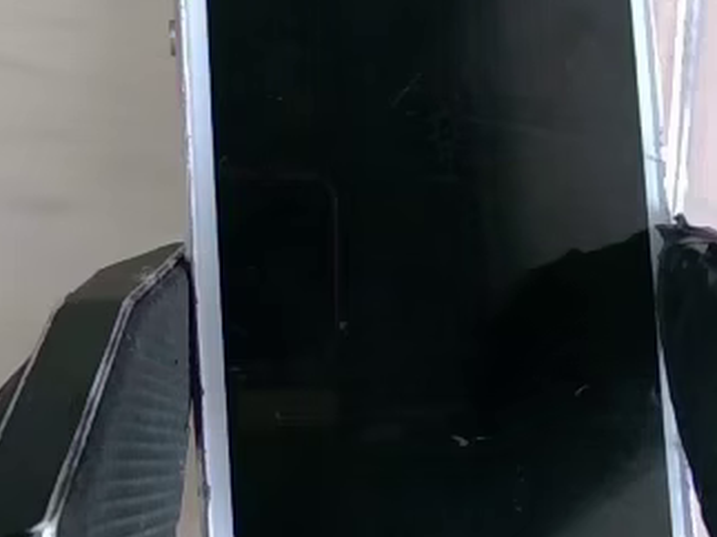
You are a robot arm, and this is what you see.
In this picture, how far from the camera is the white smartphone at column 418, row 218?
1: 0.34 metres 2: 0.10 metres 3: 0.05 metres 4: 0.18 metres
2

Is point column 602, row 511 nearer than 0.25 metres to the camera or not?
1: Yes 2: No
1

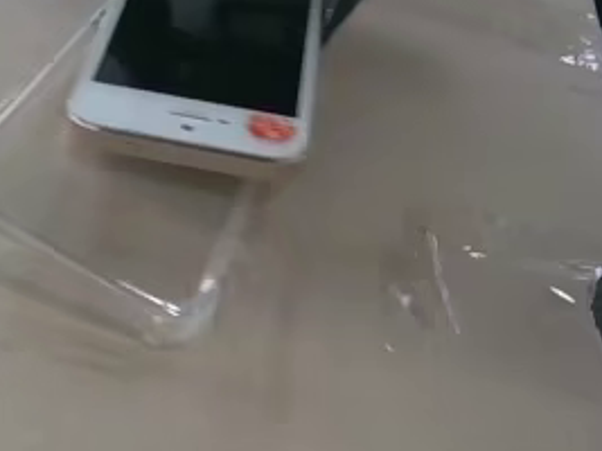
In this picture, how far from the camera is point column 86, row 276?
1: 0.18 metres 2: 0.61 metres 3: 0.33 metres
1

Is point column 77, row 19 nearer than 0.3 metres to the camera or not?
1: Yes 2: No
1

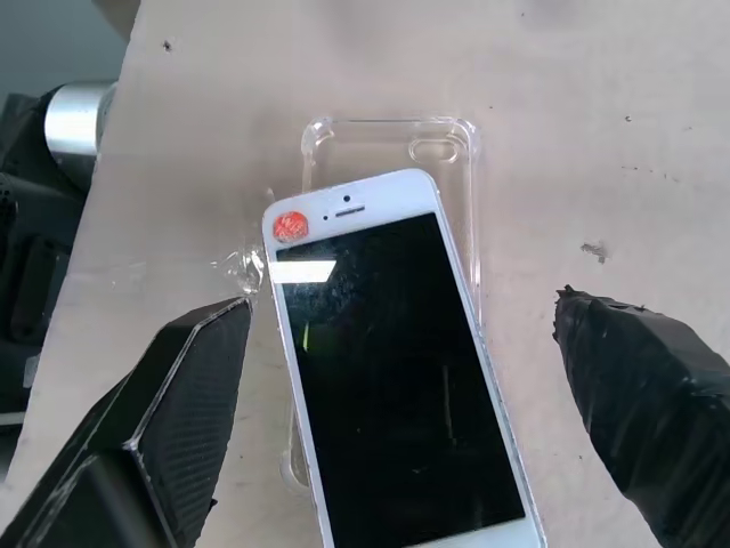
In this picture, how far from the camera is point column 391, row 401?
1: 0.39 metres 2: 0.13 metres 3: 0.18 metres 4: 0.27 metres
2

Is the phone at column 399, row 365 nearer than 0.3 metres to the camera or not?
1: Yes 2: No
1

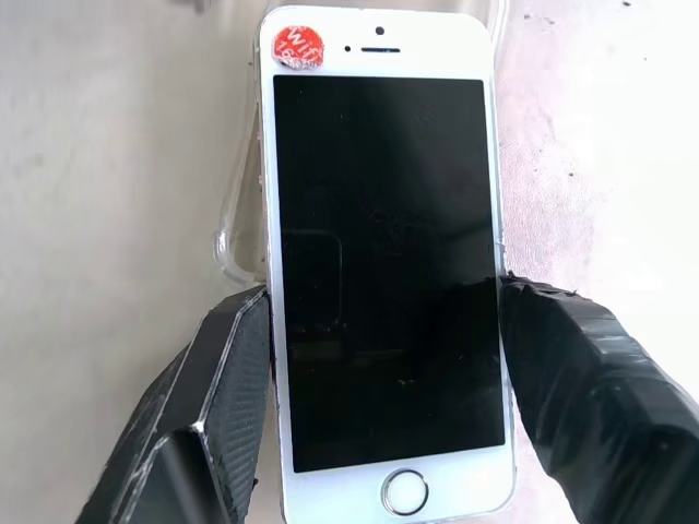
In this picture, how far from the camera is point column 422, row 484?
1: 0.21 metres 2: 0.46 metres 3: 0.10 metres
3

Is the white smartphone at column 380, row 218 nearer than 0.066 metres to the camera or not?
1: Yes 2: No
2

